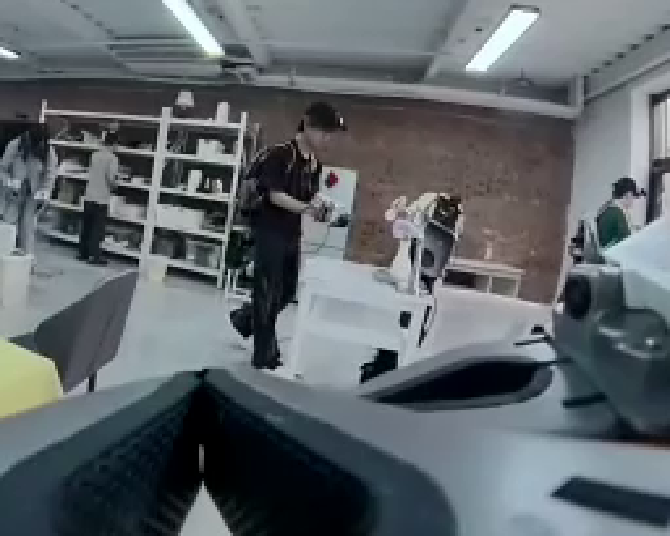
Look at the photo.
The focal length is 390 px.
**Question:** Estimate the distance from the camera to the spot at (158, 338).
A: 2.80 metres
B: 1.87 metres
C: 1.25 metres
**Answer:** A

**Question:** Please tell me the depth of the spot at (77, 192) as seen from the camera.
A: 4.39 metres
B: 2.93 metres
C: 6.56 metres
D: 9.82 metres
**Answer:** A

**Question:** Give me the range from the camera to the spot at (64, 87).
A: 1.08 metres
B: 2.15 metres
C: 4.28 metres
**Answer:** C

